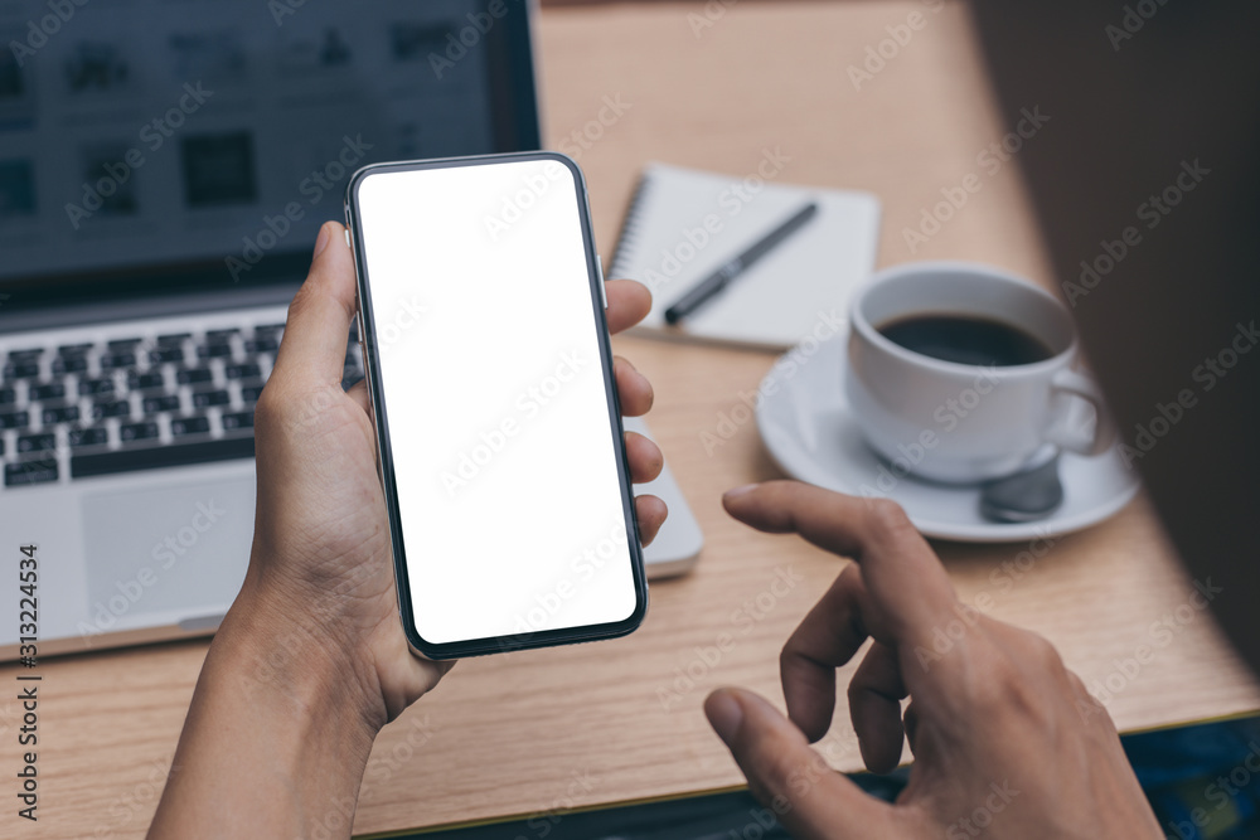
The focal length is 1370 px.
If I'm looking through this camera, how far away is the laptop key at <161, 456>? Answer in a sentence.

The range from the camera to the laptop key at <161, 456> is 50.6 cm.

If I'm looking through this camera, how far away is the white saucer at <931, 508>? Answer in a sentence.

The range from the camera to the white saucer at <931, 508> is 51.3 cm.

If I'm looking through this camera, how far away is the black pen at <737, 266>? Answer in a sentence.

The range from the camera to the black pen at <737, 266> is 61.3 cm.

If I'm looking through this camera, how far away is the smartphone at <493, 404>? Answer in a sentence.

The range from the camera to the smartphone at <493, 404> is 44.8 cm.

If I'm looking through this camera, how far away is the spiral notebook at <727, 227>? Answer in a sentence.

The range from the camera to the spiral notebook at <727, 227> is 63.9 cm.

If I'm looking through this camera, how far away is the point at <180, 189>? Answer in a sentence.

The range from the camera to the point at <180, 189> is 54.8 cm.

